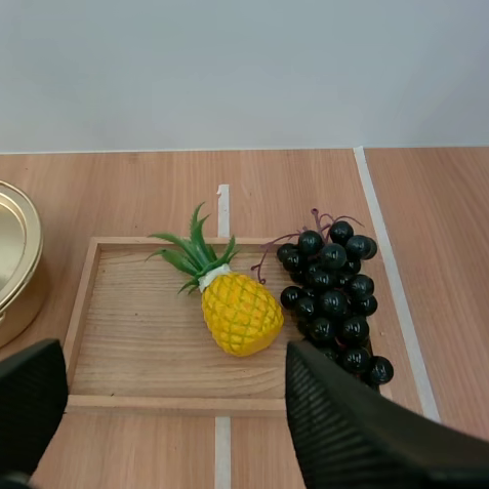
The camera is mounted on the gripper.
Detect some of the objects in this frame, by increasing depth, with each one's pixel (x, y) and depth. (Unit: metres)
1. yellow toy pineapple: [243, 318]; 0.293 m
2. black grape bunch: [331, 302]; 0.305 m
3. wooden tray: [133, 342]; 0.345 m

